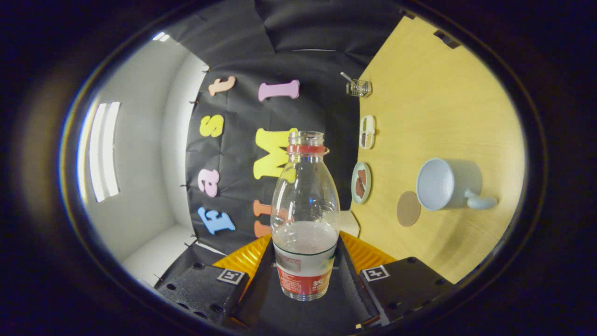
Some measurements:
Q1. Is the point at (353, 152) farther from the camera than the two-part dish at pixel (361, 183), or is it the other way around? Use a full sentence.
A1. Of the point at (353, 152) and the two-part dish at pixel (361, 183), the one farther from the camera is the point at (353, 152).

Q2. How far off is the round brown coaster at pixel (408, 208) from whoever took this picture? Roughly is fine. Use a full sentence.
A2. The estimated depth of the round brown coaster at pixel (408, 208) from the camera is 30 centimetres.

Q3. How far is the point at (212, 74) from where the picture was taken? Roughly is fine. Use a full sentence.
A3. The distance from the camera to the point at (212, 74) is 94 centimetres.

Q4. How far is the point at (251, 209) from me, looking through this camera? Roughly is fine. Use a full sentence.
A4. The distance from the camera to the point at (251, 209) is 100 centimetres.

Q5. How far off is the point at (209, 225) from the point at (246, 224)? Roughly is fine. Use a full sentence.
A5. In the real scene, the point at (246, 224) and the point at (209, 225) are separated by 42 centimetres, point to point.

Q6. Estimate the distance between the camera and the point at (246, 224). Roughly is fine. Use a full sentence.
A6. The camera sees the point at (246, 224) at a depth of 103 centimetres.

